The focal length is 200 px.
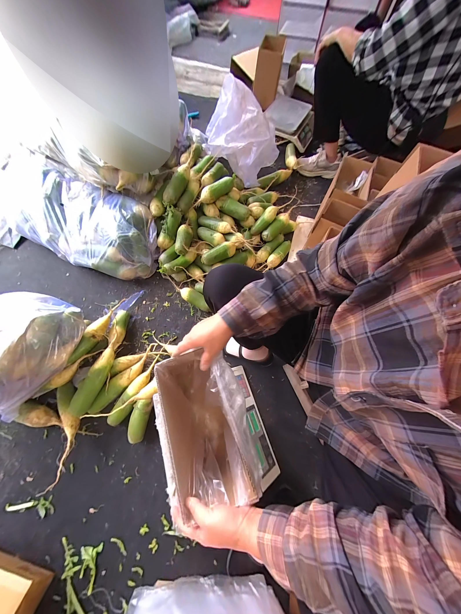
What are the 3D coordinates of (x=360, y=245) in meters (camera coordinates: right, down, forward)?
(0.144, -0.068, 0.217)

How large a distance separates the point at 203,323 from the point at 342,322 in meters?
0.235

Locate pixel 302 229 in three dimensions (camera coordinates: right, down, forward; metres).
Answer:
(0.360, -0.388, 0.983)

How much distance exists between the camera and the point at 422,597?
184 millimetres

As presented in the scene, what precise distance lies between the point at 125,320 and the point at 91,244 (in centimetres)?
31.8

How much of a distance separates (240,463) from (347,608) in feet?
0.593

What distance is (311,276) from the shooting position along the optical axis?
313 mm

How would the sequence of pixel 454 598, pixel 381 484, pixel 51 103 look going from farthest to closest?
pixel 51 103 > pixel 381 484 > pixel 454 598

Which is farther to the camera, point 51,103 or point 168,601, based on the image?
point 51,103

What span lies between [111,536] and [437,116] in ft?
6.706

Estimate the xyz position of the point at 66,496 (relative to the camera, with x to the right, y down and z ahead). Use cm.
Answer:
(-49.3, 57.1, 59.2)

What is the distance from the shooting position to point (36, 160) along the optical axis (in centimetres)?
91.5

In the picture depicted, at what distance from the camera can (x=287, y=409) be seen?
682 mm

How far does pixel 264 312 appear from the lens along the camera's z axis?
333 mm

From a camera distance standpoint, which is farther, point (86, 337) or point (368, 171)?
point (368, 171)

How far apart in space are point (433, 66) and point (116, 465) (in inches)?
73.28

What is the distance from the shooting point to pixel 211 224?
0.825 meters

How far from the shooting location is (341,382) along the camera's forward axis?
288 millimetres

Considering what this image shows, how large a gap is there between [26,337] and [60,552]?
60.6cm

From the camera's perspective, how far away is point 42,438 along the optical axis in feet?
2.113

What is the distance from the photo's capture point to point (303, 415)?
670 millimetres

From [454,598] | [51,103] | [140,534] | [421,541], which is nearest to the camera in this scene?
[454,598]
